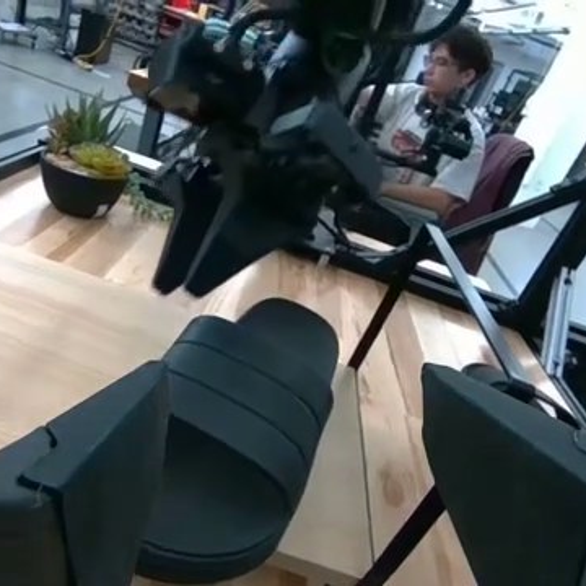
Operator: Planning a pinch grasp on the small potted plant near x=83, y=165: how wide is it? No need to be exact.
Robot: 0.09 meters.
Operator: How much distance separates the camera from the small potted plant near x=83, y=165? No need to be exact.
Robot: 0.60 meters.
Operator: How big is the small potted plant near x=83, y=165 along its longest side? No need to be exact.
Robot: 0.14 meters.
